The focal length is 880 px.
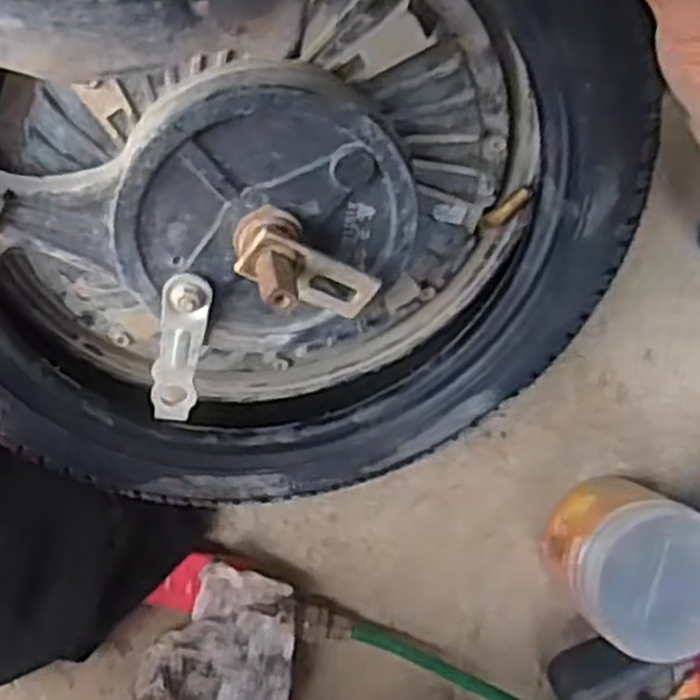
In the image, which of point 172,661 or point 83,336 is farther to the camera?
point 172,661

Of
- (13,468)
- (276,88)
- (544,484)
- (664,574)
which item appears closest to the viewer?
(276,88)

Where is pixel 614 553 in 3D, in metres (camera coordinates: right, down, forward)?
(0.139, 0.108, 0.503)

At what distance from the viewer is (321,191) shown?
13.70 inches

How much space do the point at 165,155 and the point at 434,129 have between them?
119mm

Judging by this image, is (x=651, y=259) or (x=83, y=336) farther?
(x=651, y=259)

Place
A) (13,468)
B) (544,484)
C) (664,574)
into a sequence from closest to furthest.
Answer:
1. (13,468)
2. (664,574)
3. (544,484)

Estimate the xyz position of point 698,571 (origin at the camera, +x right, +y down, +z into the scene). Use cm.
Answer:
(18.3, 11.6, 50.6)

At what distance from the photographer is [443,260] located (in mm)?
431

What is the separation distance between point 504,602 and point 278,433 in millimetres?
197

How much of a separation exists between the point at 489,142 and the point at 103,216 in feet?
0.581

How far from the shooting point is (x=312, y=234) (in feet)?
1.173

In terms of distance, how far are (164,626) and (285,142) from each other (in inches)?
12.54

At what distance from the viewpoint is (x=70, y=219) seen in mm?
335

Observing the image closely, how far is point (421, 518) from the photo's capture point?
54.3 cm

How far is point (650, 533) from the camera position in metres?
0.503

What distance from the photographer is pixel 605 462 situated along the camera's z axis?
56.6 centimetres

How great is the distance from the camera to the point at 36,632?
1.527ft

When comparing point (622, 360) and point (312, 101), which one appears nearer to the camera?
point (312, 101)

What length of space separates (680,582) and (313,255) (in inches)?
11.64

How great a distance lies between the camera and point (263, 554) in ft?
1.732

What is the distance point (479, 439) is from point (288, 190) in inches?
10.02

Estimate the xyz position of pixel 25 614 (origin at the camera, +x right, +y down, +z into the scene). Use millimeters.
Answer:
(-171, 138, 454)
